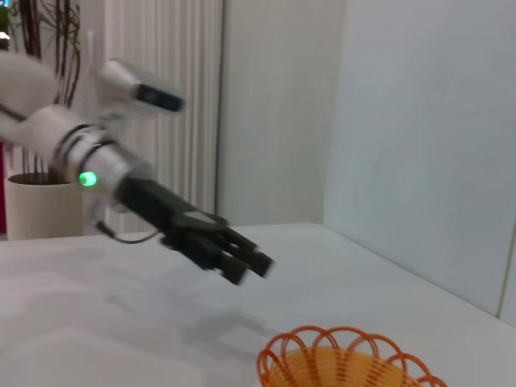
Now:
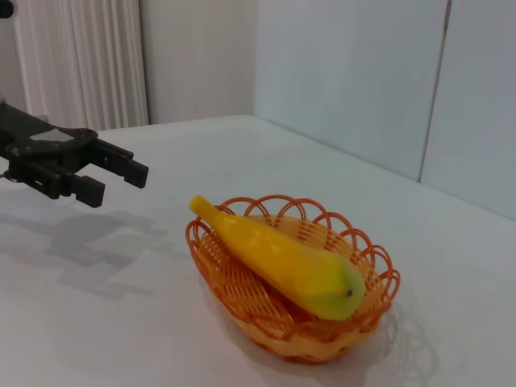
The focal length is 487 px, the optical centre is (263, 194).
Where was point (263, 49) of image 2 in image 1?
[335, 163]
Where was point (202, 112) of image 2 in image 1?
[268, 211]
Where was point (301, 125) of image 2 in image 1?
[370, 240]
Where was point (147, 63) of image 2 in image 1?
[221, 161]
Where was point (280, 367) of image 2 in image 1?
out of view
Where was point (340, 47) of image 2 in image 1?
[414, 171]
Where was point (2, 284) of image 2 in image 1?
out of view
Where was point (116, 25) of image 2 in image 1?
[196, 126]
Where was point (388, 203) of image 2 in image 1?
[465, 340]
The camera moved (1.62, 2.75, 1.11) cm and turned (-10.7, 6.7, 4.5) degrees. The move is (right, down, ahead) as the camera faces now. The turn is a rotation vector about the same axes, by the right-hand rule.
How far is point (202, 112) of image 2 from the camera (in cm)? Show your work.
Match in image 1: (268, 211)
Lens distortion: small
Without the rotation = (268, 211) rotated by (10.7, -6.7, -4.5) degrees = (208, 121)
Parallax in y = 121 - 112 = 9 px, too small to triangulate
Depth ≈ 147.9 cm
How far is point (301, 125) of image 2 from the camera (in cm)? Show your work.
Match in image 1: (370, 240)
Lens distortion: small
Without the rotation = (370, 240) rotated by (10.7, -6.7, -4.5) degrees = (311, 143)
Parallax in y = 143 - 125 = 18 px
Pixels from centre = 143 - 194 = -51 px
Depth = (focal length · move down - pixels from centre · move ahead) / parallax = (487 · 2.75 - (-51) · 1.11) / 18 = (1339.25 - (-56.61)) / 18 = 1395.86 / 18 = 77.5 cm
